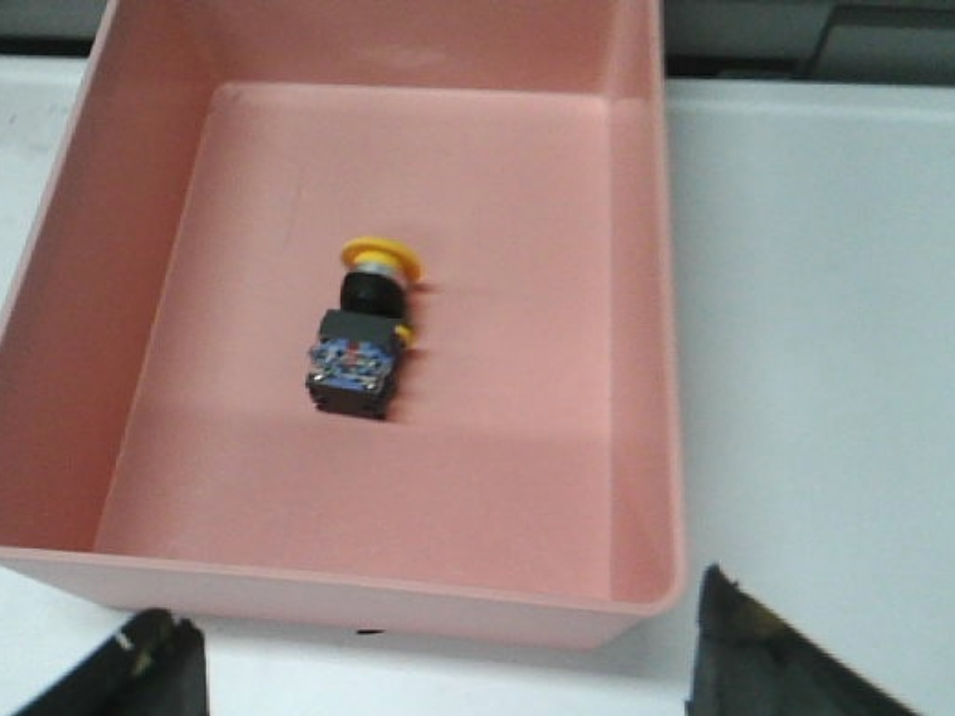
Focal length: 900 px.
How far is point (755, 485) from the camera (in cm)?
39.2
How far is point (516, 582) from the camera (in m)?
0.374
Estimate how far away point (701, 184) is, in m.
0.464
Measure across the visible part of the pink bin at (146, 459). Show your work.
True size ≈ 23.6 cm
Edge pixels: (0, 323), (672, 323)
Size in pixels = 672 − 0 = 672 px
